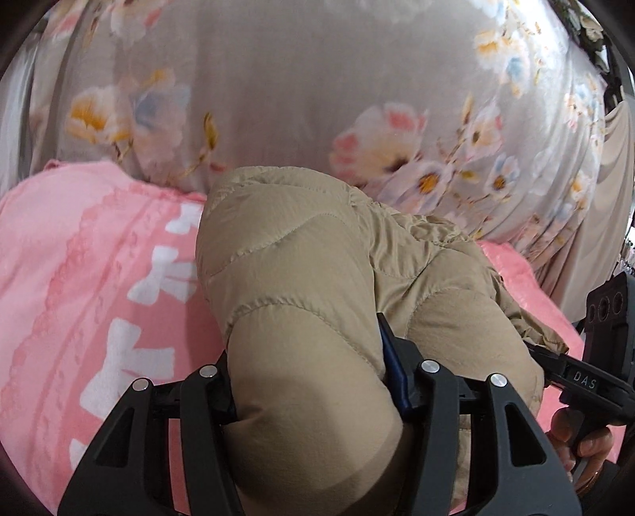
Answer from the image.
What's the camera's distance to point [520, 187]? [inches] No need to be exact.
23

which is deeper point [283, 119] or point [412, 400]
point [283, 119]

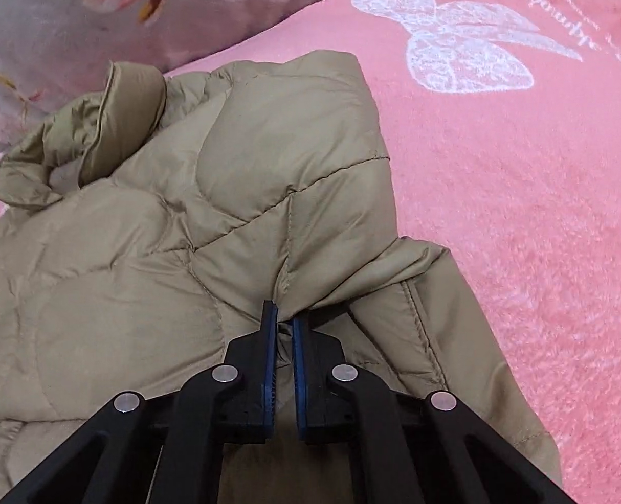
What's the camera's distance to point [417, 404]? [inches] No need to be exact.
3

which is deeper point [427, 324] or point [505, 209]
point [505, 209]

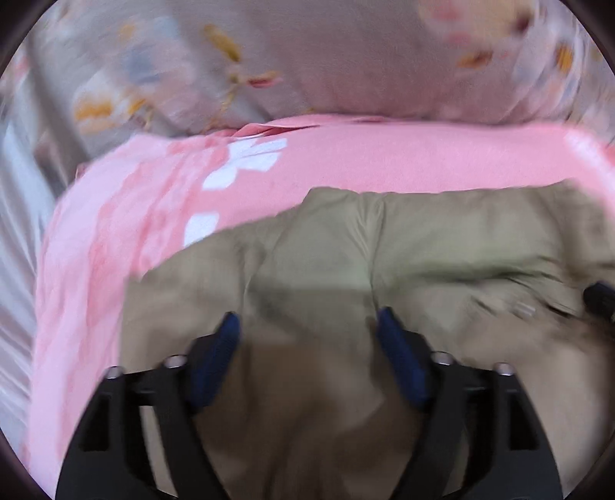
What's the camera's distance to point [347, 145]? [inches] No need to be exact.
9

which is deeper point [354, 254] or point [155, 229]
point [155, 229]

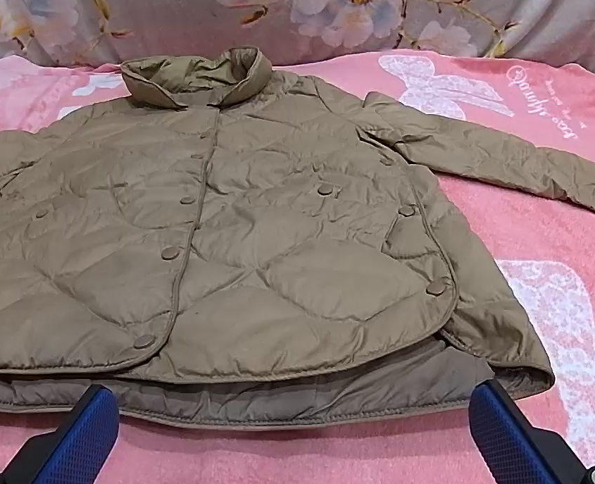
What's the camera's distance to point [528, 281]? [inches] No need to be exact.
13

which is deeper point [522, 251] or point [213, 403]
point [522, 251]

